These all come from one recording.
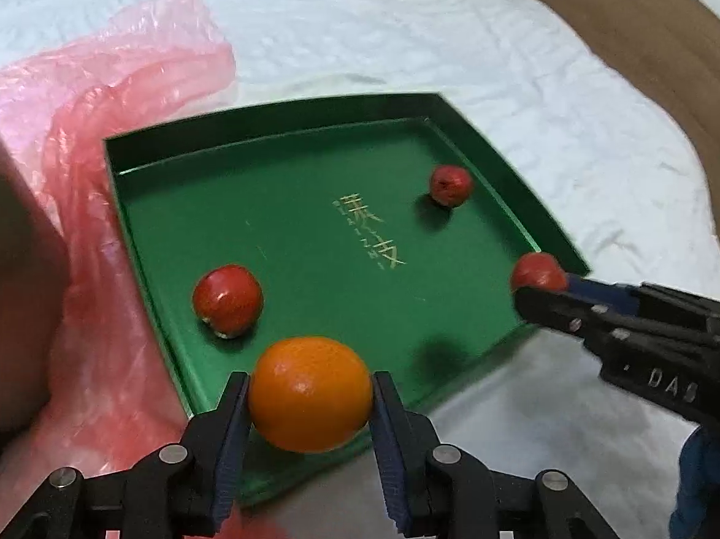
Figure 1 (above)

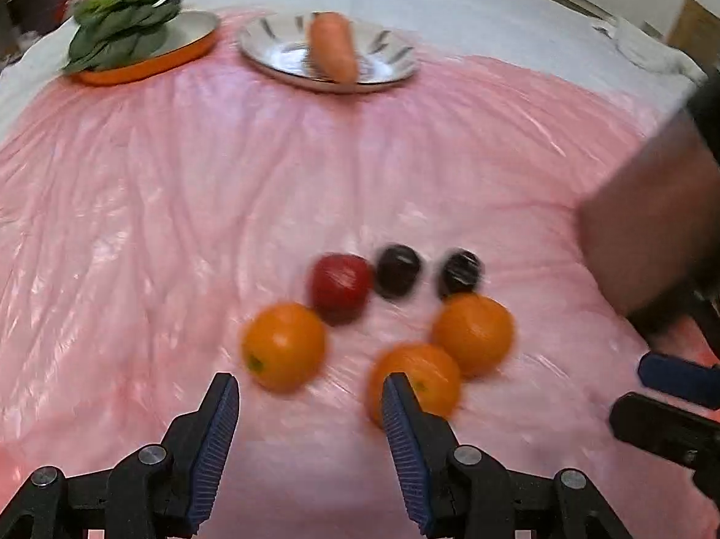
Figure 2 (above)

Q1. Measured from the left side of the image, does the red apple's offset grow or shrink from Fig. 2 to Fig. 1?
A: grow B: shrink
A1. B: shrink

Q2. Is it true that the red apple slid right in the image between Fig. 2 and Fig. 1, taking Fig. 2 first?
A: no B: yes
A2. A: no

